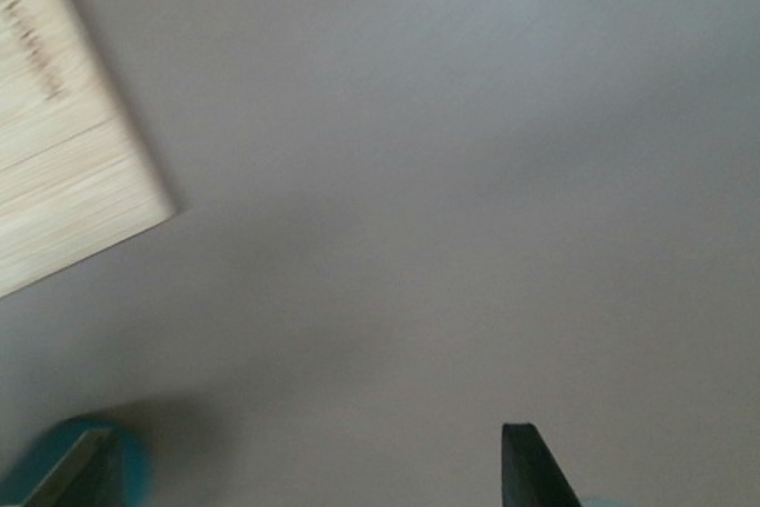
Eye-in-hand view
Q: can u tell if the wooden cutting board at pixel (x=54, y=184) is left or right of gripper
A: left
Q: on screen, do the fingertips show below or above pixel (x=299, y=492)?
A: above
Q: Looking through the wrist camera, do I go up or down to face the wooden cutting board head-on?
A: up
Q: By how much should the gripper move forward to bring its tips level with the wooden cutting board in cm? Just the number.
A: 20.1
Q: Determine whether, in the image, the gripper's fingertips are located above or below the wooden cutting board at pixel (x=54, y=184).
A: below
